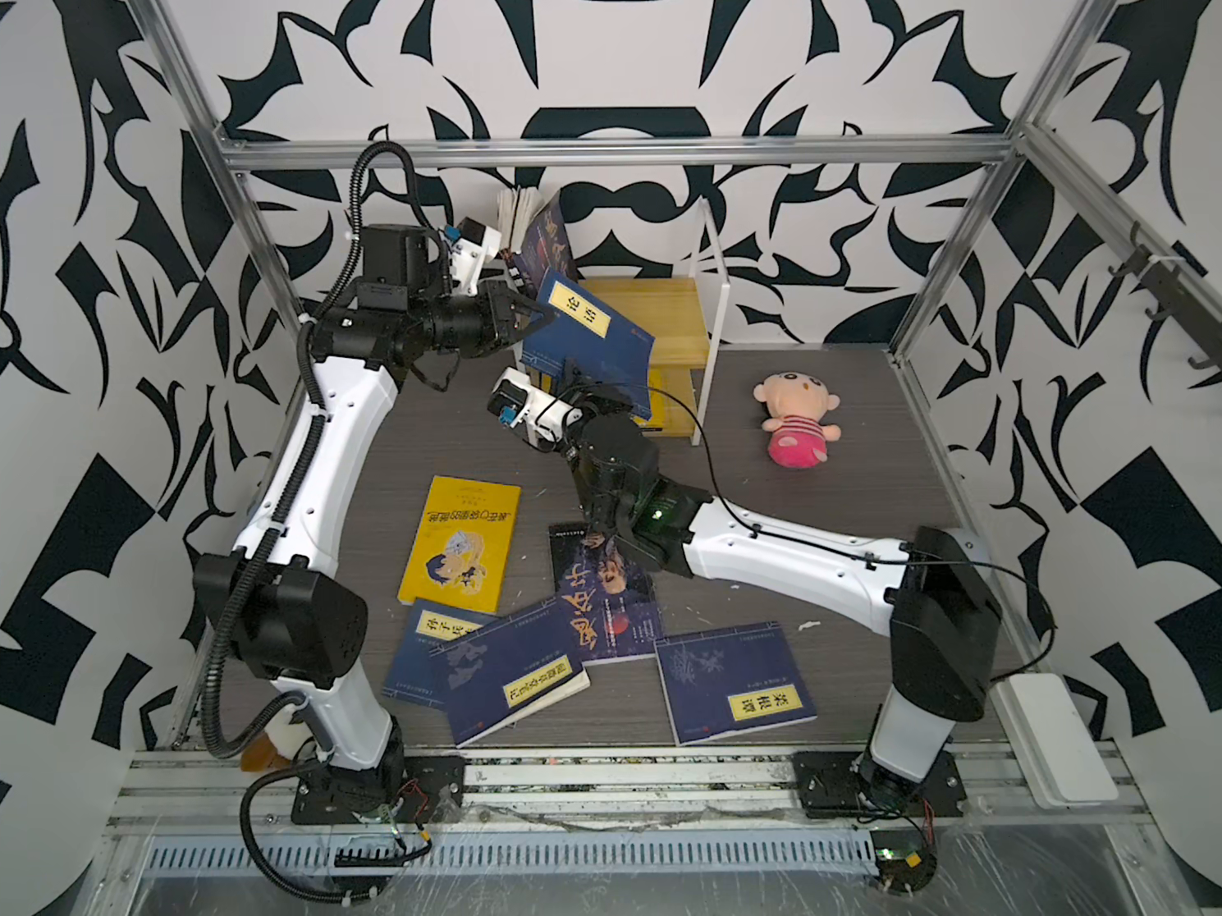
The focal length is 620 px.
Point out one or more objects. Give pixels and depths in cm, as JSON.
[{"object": "yellow cartoon book", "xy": [460, 552], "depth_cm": 94.5}, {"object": "aluminium frame", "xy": [1016, 148], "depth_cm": 93.4}]
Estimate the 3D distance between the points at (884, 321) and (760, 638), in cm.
71.7
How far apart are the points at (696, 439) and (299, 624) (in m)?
0.750
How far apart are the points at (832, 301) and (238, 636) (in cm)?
112.6
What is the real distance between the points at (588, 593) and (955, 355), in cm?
77.7
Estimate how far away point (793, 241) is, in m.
1.116
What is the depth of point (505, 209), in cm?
84.0
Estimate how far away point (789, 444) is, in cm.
102.0
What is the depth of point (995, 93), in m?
0.914
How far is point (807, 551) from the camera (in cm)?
51.5
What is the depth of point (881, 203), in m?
1.055
